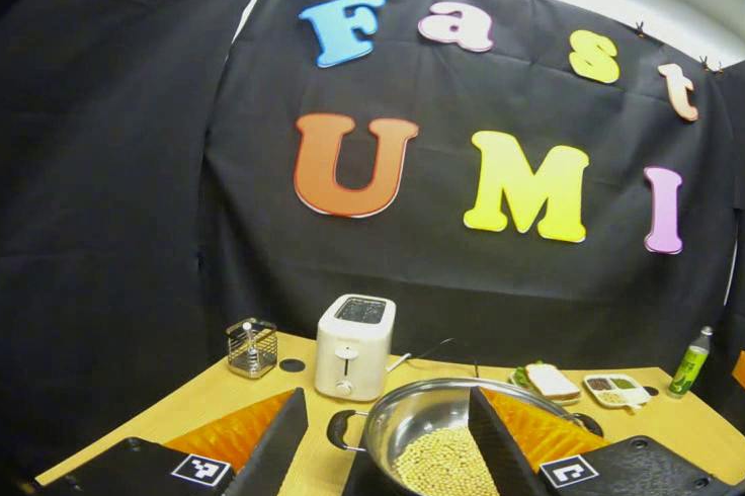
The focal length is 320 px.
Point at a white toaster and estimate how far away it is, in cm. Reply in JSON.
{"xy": [355, 345], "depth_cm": 48.1}
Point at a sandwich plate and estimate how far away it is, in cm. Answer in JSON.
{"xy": [549, 380], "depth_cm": 57.6}
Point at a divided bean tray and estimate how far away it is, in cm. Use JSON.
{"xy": [614, 387], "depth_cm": 55.6}
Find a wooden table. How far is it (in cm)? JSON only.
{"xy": [196, 402], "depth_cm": 38.3}
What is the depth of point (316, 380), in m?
0.51
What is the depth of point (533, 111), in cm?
76.3
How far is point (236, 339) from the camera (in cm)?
49.8
